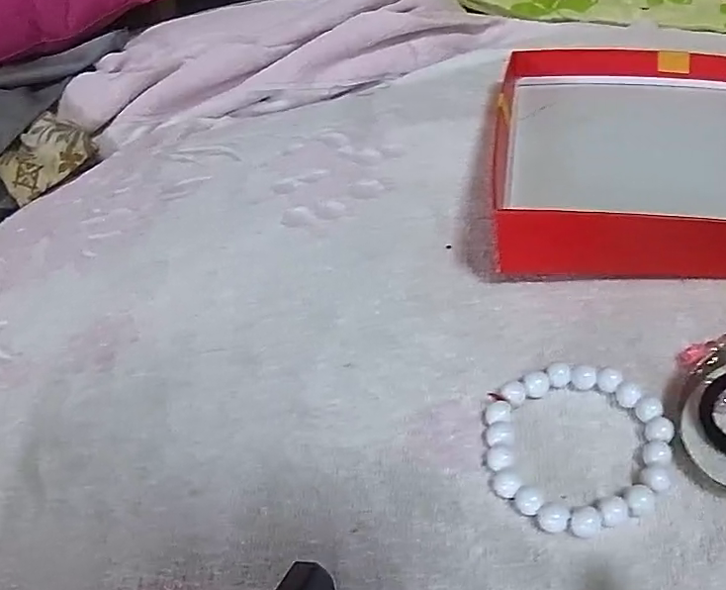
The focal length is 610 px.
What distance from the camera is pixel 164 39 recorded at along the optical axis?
2.165 feet

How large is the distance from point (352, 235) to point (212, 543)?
0.175 m

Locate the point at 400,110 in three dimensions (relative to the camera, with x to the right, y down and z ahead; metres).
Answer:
(0.022, -0.142, 0.454)

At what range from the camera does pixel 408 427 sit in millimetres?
206

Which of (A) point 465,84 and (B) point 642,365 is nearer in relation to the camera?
(B) point 642,365

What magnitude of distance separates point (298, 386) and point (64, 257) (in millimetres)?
258

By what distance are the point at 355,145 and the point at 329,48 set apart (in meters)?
0.221

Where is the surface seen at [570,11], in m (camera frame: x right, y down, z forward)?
(0.228, -0.362, 0.667)

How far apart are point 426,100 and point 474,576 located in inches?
15.23

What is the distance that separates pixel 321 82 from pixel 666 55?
320 millimetres

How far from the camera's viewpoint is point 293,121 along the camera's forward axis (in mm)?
488

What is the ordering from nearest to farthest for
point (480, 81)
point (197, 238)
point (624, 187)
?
point (624, 187) → point (197, 238) → point (480, 81)

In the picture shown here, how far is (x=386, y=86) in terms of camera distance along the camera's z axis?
0.548 meters

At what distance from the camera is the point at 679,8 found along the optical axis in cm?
64.5

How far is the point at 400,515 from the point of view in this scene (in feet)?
0.590

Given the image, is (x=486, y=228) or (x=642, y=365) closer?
(x=642, y=365)

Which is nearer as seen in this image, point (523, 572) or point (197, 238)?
point (523, 572)

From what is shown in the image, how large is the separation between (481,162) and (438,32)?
0.310 metres

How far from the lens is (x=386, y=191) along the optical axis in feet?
1.143

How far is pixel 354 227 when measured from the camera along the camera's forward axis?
12.68 inches

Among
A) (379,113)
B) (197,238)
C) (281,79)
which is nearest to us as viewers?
(197,238)

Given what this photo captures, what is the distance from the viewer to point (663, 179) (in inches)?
11.72

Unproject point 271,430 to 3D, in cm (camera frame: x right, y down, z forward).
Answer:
(-3.5, 4.8, 21.9)
